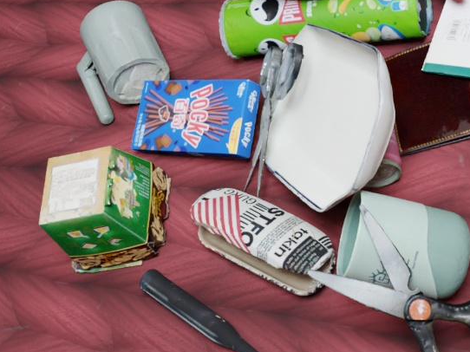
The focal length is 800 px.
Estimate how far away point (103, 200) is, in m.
0.812
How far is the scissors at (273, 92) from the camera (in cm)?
86.2
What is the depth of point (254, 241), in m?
0.781
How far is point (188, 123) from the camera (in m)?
0.891
